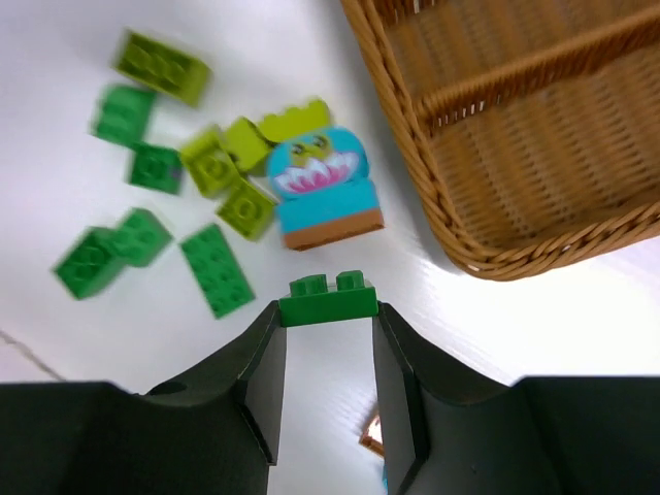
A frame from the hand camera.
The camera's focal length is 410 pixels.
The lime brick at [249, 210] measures 3.3 centimetres across.
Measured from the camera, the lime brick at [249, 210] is 28.2 centimetres away.
